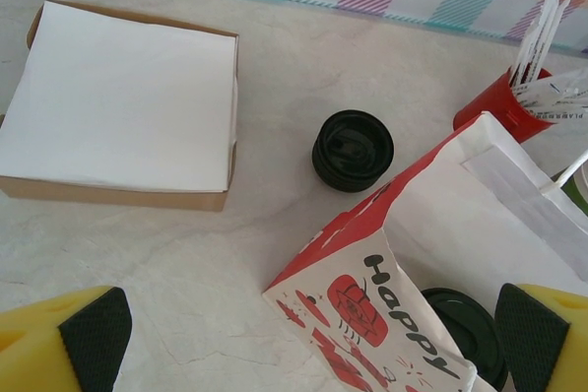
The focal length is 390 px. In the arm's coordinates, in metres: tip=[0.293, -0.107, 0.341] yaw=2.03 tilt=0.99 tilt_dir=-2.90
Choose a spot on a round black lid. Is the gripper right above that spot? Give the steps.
Round black lid: at (463, 330)
Where the gripper would land: (204, 354)
Gap right in the picture ≈ 0.185 m
Gap up in the picture ≈ 0.012 m
Picture right, in the arm's axes = (cos(yaw), sin(yaw)) = (cos(2.03), sin(2.03)) = (-0.443, 0.896)
Picture up, in the arm's axes = (-sin(yaw), cos(yaw)) = (-0.896, -0.443)
Move = gap right × picture right + gap up × picture up = 0.185 × (-0.443, 0.896) + 0.012 × (-0.896, -0.443) = (-0.093, 0.160) m
Goal = tip + move = (0.293, -0.107) + (-0.093, 0.160) = (0.200, 0.053) m
Length of the move = √((-0.093)² + 0.160²) = 0.185 m
Lined up (within 0.02 m)? 0.185 ≥ 0.02, so no
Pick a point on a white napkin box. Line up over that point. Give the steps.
White napkin box: at (118, 99)
Where the gripper would land: (204, 354)
Gap right in the picture ≈ -0.117 m
Gap up in the picture ≈ 0.226 m
Picture right, in the arm's axes = (cos(yaw), sin(yaw)) = (cos(2.03), sin(2.03)) = (-0.443, 0.896)
Picture up, in the arm's axes = (-sin(yaw), cos(yaw)) = (-0.896, -0.443)
Move = gap right × picture right + gap up × picture up = -0.117 × (-0.443, 0.896) + 0.226 × (-0.896, -0.443) = (-0.151, -0.205) m
Goal = tip + move = (0.293, -0.107) + (-0.151, -0.205) = (0.142, -0.312) m
Length of the move = √((-0.151)² + (-0.205)²) = 0.255 m
Lined up before moving (within 0.02 m)? 0.255 ≥ 0.02, so no
